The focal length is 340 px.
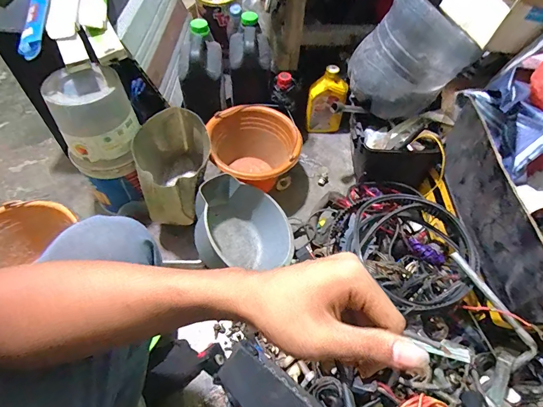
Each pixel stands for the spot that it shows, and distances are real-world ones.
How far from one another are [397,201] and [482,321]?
317 millimetres

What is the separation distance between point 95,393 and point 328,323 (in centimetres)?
29.9

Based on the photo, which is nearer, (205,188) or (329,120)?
(205,188)

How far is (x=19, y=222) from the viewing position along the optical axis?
0.75m

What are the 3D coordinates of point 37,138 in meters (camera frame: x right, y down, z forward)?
(-0.718, -0.200, 1.041)

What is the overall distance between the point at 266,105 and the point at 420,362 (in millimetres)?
825

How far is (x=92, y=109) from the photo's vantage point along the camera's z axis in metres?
0.68

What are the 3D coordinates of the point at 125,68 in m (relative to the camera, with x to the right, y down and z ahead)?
(-0.338, -0.315, 0.789)

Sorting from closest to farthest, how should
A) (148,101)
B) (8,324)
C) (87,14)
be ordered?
(8,324) < (87,14) < (148,101)

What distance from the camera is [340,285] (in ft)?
0.77

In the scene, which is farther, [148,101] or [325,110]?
[325,110]

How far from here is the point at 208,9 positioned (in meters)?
1.05

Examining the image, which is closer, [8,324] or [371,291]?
[371,291]

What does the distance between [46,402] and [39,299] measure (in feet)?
0.50

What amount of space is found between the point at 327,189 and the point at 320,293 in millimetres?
791

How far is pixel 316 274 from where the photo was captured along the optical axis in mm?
245

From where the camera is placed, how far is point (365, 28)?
101.7 cm

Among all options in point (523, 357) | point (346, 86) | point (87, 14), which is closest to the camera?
point (523, 357)

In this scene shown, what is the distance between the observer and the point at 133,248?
1.255 feet

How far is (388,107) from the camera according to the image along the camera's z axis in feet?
2.77

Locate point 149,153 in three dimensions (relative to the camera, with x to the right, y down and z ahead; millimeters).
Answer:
(-317, -130, 884)

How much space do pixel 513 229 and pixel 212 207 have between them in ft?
2.04

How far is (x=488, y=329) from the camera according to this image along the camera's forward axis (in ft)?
2.44
